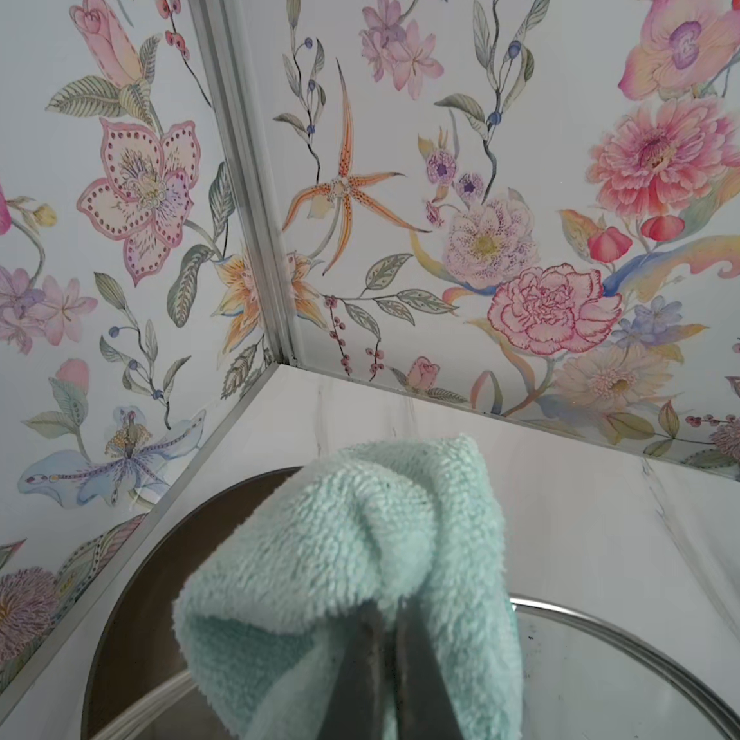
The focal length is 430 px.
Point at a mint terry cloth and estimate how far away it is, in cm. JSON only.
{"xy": [381, 526], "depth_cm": 8.9}
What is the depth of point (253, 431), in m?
0.634
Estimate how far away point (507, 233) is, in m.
0.528
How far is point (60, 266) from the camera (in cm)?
41.0
